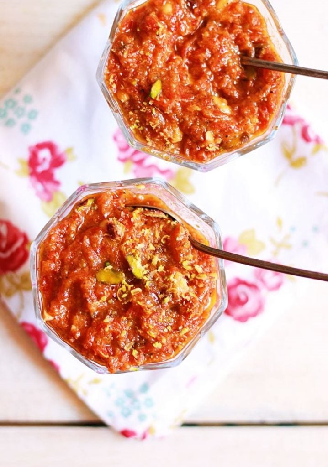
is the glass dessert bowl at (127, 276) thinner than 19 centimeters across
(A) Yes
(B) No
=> A
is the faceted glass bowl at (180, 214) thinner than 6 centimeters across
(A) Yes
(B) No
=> B
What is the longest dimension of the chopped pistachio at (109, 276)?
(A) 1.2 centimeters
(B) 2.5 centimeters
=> A
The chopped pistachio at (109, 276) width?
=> 0.6 centimeters
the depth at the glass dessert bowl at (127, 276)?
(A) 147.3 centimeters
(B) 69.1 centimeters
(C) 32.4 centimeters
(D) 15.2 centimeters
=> C
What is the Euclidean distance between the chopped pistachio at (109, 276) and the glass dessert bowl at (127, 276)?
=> 0.8 centimeters
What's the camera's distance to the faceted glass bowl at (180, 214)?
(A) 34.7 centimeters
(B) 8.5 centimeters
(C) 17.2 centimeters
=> A
